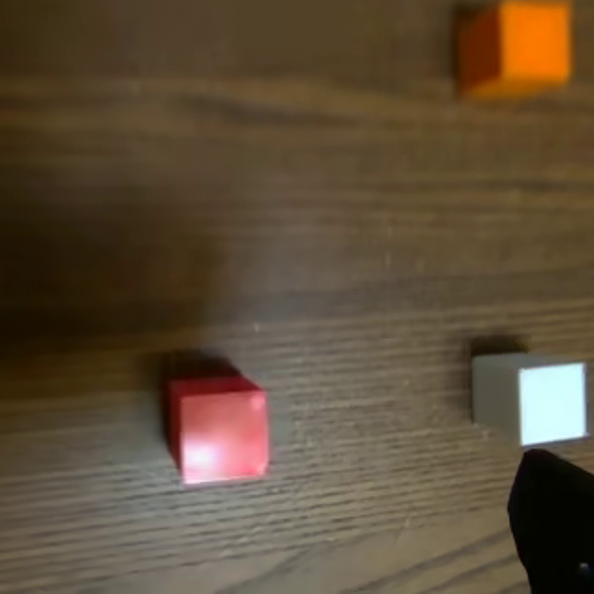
Once the picture is given a quarter turn to the right, is the orange cube seen at x=514, y=35 positioned lower or higher than the red cube seen at x=219, y=438? Return JSON.
=> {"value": "lower"}
In which direction, rightward or leftward from the camera, would a sideways sweep of the orange cube seen at x=514, y=35 bring it into contact with the red cube seen at x=219, y=438? Return JSON.
=> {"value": "leftward"}
